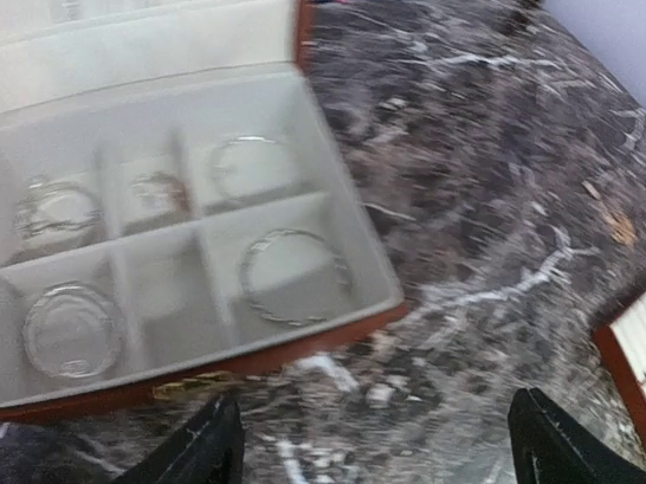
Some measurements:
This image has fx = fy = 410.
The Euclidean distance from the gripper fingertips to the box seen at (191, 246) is 18.7 centimeters.
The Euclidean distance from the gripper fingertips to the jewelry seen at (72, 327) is 21.1 centimeters.
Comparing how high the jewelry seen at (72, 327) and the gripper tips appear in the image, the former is higher.
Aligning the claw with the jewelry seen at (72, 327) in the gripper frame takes 18.4 centimeters left and 6.2 centimeters down.
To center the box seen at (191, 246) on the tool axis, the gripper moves 11.5 centimeters left and 3.6 centimeters down.
